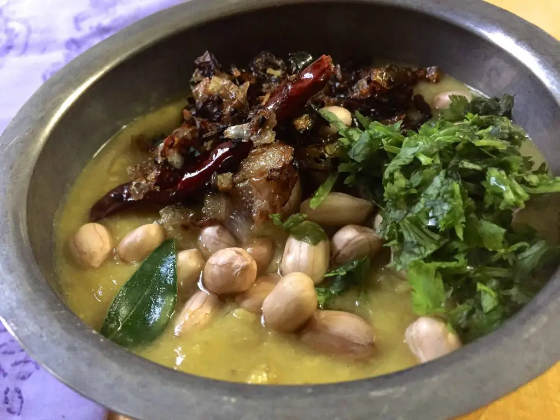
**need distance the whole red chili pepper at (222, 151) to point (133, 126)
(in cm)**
Approx. 3.9 cm.

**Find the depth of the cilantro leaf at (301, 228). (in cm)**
Approx. 17.7 cm.

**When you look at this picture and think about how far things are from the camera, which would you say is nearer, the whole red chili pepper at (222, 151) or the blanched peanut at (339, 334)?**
The blanched peanut.

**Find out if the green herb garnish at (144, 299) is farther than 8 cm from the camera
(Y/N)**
Y.

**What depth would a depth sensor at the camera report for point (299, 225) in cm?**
Approx. 17.8 cm.

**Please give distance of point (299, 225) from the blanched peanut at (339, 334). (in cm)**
Approx. 2.9 cm.

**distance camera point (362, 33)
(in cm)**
Approx. 22.2 cm.

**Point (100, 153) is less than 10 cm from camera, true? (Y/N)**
N.

